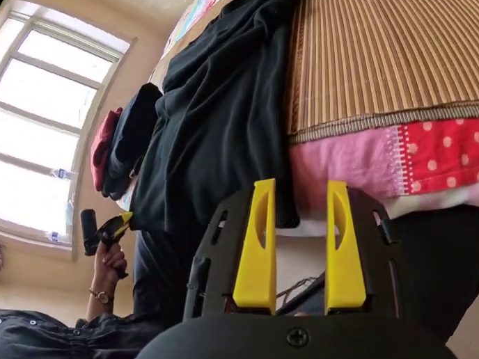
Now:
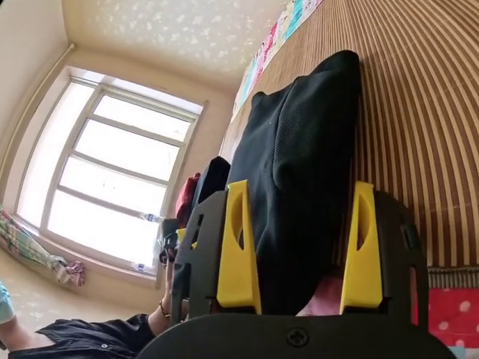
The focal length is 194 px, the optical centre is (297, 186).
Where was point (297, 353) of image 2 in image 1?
on the gripper
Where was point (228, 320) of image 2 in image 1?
on the gripper
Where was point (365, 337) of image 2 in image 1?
on the gripper
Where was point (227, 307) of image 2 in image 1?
on the gripper
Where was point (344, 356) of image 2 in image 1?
on the gripper
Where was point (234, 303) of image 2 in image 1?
on the gripper
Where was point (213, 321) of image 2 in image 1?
on the gripper
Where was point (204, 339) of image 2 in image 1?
on the gripper
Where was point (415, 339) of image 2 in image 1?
on the gripper
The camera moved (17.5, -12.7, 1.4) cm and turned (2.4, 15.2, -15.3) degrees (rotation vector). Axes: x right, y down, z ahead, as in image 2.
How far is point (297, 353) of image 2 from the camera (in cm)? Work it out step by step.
Match in image 1: it moves with the camera, so can't triangulate
Depth ~ 4.0 cm
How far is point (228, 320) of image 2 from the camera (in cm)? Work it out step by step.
Match in image 1: it moves with the camera, so can't triangulate
Depth ~ 4.7 cm
